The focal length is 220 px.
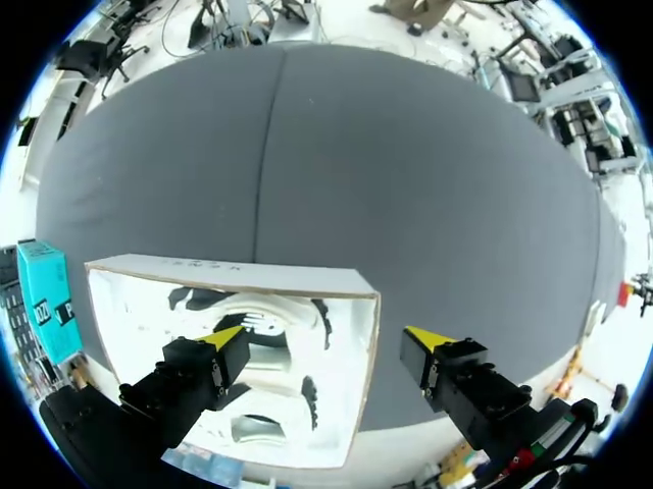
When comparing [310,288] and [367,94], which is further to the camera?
[367,94]

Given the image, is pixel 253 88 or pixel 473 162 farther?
pixel 473 162

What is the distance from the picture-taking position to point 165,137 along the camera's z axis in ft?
0.76

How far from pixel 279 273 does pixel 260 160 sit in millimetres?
147

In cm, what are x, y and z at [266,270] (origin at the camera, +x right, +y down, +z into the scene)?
(-6.6, 2.2, 22.7)

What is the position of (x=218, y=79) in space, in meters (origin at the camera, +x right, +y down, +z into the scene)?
(-0.172, -0.271, 0.229)

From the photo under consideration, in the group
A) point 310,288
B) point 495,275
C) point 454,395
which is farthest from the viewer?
point 495,275

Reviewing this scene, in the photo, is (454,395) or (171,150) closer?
(454,395)

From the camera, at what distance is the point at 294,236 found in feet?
0.85

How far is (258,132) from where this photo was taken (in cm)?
24.5

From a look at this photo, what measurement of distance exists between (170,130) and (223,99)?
9.9 centimetres

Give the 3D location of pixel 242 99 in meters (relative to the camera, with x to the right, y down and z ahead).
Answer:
(-0.122, -0.217, 0.236)

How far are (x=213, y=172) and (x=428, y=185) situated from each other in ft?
0.95

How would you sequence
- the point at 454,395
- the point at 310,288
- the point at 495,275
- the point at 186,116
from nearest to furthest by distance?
the point at 454,395 → the point at 310,288 → the point at 186,116 → the point at 495,275

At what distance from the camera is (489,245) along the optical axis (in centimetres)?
27.3

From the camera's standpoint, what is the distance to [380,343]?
10.93 inches

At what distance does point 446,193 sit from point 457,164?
54mm

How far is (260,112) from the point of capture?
0.24 metres

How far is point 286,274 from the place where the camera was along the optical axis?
210 millimetres

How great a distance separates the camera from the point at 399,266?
0.27 m

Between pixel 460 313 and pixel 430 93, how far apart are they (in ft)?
1.16

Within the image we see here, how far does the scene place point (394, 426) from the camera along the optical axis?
0.30m

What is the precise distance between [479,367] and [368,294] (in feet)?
0.36
